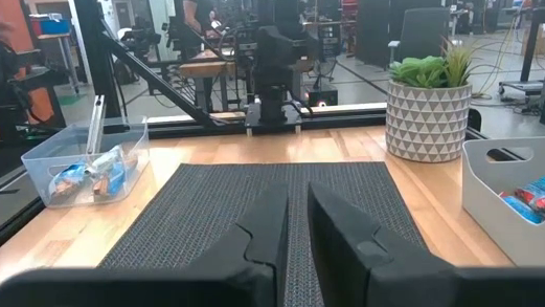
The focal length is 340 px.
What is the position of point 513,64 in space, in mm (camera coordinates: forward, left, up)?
(4135, -2963, 1095)

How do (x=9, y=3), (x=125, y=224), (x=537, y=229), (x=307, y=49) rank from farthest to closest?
(x=9, y=3), (x=307, y=49), (x=125, y=224), (x=537, y=229)

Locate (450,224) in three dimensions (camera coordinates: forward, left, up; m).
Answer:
(0.408, -0.212, -0.085)

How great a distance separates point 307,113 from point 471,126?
34.5 cm

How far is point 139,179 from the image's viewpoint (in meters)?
0.57

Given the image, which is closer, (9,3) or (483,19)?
(9,3)

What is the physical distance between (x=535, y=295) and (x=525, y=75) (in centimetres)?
491.1

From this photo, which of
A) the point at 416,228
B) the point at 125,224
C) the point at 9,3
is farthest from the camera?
the point at 9,3

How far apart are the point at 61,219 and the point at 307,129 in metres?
0.50

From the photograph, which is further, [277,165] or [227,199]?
[277,165]

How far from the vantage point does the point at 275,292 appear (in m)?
0.06

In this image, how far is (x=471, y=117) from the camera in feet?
2.32

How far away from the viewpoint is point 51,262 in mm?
384

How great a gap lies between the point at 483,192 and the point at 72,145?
0.65m

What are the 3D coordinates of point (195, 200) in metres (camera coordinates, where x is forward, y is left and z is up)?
(0.495, 0.112, -0.068)

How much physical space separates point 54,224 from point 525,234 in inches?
21.59

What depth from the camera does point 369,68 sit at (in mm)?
4390

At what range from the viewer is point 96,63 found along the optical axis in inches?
27.66

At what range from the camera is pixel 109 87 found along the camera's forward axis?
72.7 cm

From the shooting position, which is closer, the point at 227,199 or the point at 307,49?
the point at 227,199

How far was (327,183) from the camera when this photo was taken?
520mm

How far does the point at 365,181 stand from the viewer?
521mm

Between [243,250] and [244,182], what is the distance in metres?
0.48
